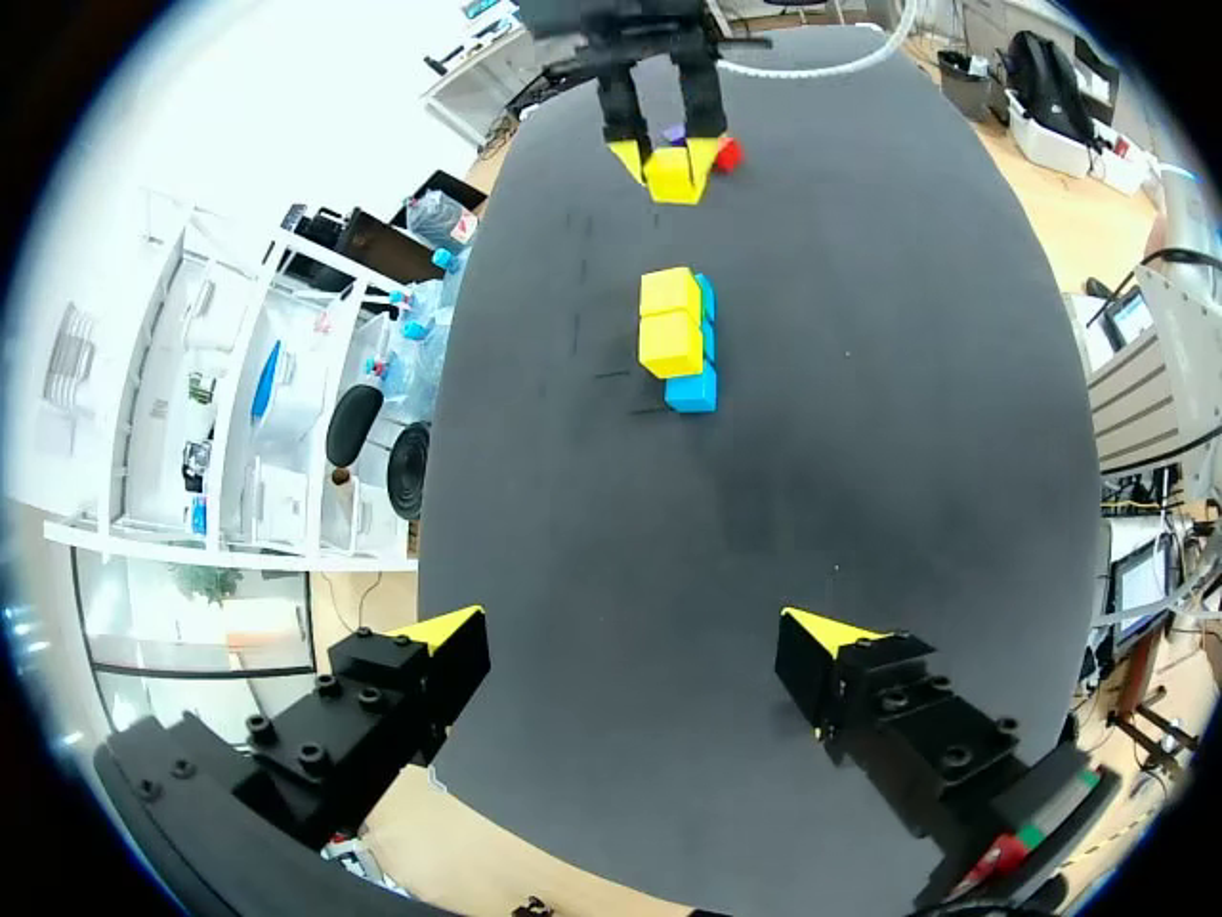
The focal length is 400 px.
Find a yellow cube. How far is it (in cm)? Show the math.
Pixel: (669, 344)
Edge pixels: (670, 312), (670, 377)
Size in the image = 377 - 312 = 65 px
Real size ≈ 4.0 cm
Distance = focal length · real size / size in the image = 400 · 4.0 / 65 = 24.6 cm
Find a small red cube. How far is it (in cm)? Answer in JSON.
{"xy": [728, 161], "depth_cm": 31.2}
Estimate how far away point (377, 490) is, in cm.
131.2
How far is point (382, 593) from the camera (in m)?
1.706
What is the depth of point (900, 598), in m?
0.215
